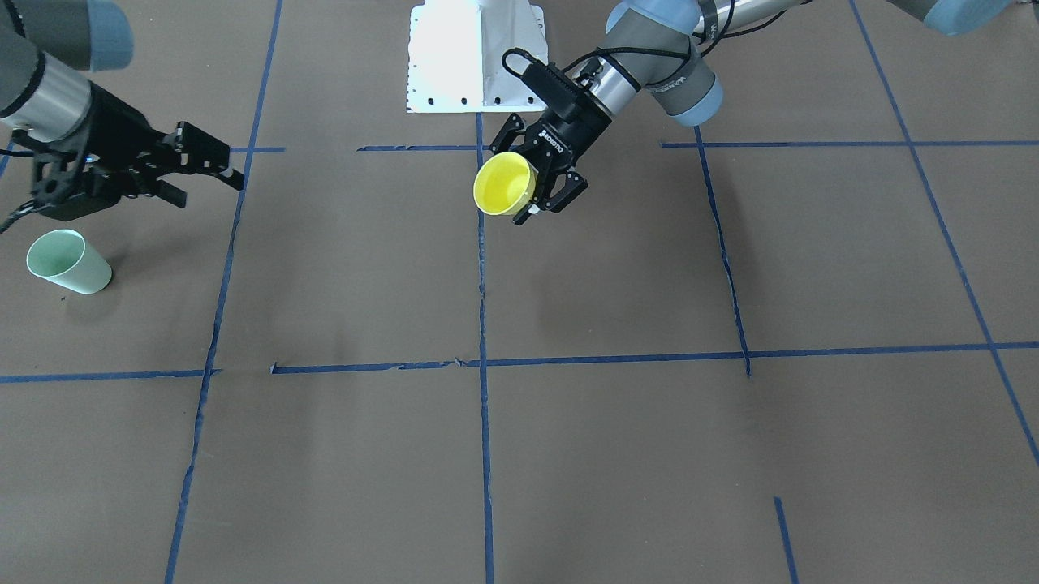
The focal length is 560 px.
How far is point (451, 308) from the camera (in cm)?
86.9
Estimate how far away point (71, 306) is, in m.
0.84
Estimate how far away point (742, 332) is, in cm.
87.7
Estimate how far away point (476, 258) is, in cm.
90.8
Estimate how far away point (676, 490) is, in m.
0.77
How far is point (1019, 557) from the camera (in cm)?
75.5
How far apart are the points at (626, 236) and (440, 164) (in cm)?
34.4
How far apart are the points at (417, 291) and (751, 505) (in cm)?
57.0
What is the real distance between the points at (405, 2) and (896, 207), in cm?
100.4
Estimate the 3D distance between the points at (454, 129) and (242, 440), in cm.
61.5
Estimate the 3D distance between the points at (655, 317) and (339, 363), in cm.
48.5
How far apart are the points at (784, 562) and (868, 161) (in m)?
0.72
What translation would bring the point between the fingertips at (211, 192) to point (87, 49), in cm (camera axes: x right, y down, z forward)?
-7.3, -13.1, -10.4
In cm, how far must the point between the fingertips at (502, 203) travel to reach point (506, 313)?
19.3
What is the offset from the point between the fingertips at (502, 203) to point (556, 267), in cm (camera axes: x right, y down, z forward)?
8.2, 7.6, 15.9
